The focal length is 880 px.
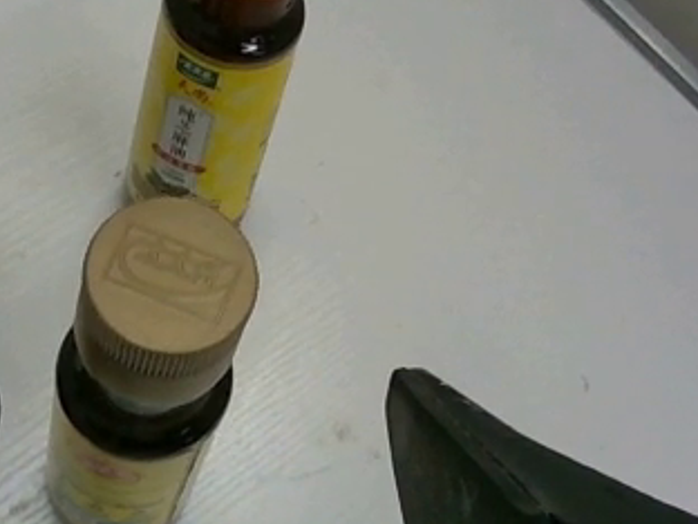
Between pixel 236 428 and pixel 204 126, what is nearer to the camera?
pixel 204 126

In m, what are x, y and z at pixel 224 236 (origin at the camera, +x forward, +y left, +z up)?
(0.140, 0.020, 0.004)

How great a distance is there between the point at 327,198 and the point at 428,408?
0.700 feet

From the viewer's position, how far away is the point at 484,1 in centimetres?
40.0

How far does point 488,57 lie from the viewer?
0.386 meters

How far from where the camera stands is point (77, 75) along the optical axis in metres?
0.323

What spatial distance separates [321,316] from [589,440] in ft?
0.341

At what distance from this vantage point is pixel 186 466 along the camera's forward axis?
0.614 ft

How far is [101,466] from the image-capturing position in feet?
0.580

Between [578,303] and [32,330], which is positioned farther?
[578,303]

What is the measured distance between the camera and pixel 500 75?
383 millimetres

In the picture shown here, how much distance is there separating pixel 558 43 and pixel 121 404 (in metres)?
0.303

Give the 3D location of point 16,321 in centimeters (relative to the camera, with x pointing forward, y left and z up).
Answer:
(27.5, 10.9, -1.9)

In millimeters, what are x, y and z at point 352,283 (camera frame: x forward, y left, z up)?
(318, 0, -8)

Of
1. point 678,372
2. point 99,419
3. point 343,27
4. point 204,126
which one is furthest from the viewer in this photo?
point 343,27

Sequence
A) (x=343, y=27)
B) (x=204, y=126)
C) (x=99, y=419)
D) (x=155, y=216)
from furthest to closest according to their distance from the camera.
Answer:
(x=343, y=27)
(x=204, y=126)
(x=99, y=419)
(x=155, y=216)

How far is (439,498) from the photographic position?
0.383ft

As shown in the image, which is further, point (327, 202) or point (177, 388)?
point (327, 202)

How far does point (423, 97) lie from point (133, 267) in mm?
250

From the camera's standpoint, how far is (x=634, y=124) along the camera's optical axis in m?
0.393

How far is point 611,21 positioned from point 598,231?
0.130 meters

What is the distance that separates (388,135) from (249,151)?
10.7cm

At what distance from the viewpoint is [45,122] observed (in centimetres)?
31.0
